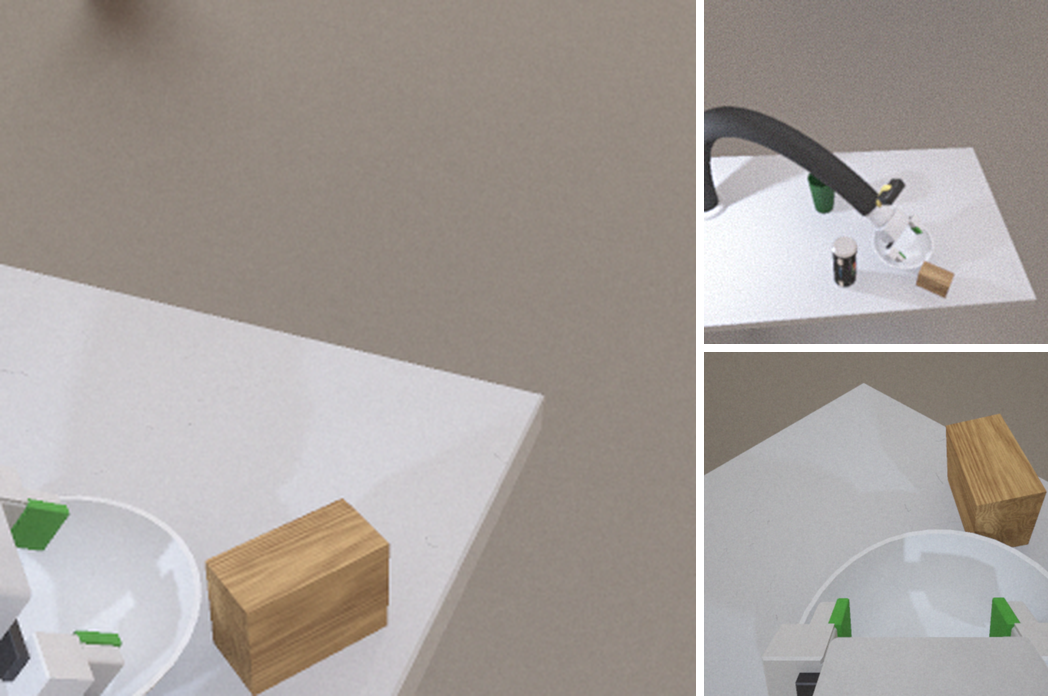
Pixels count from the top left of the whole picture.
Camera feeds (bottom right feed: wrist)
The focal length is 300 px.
Judging by eye, the spot at (732, 441) is 5.0 ft from the camera.
The distance between the lens and the spot at (790, 377) is 5.9 ft.
Looking through the camera, the spot at (716, 460) is about 4.7 ft away.
Relative to the camera, the block at (992, 481) sits at a depth of 0.5 ft.
The range from the camera to the spot at (876, 378) is 5.2 ft.
In camera coordinates, the spot at (912, 433) has a depth of 1.0 ft.
